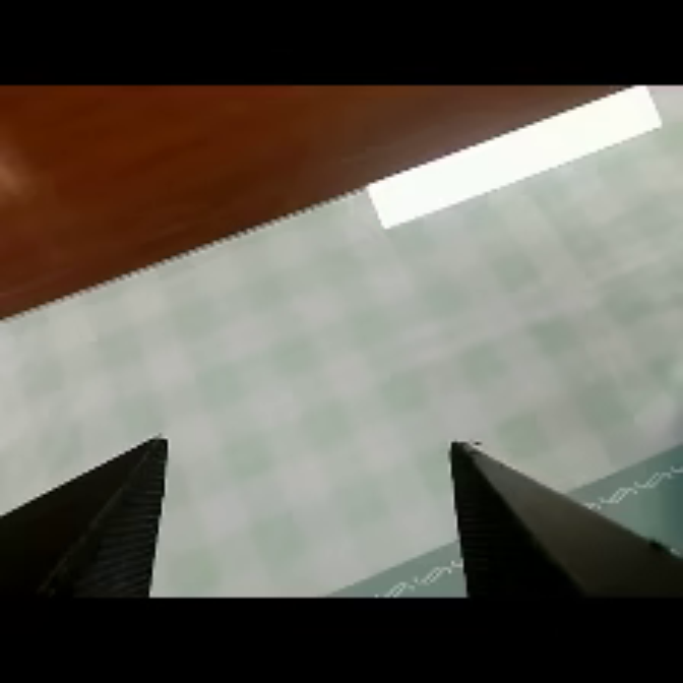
In camera coordinates, the point at (291,214) has a depth of 0.764 m.
The point at (19,324) has a depth from the camera of 0.724 m.
The distance from the camera to the point at (522,315) is 0.701 m.
The distance from the camera to the point at (172,248) is 0.753 m.
The point at (278,498) has a depth from the camera of 0.637 m.
Measured from the camera, the point at (681,568) is 0.078 m away.
The point at (297,318) is at a depth of 0.711 m.
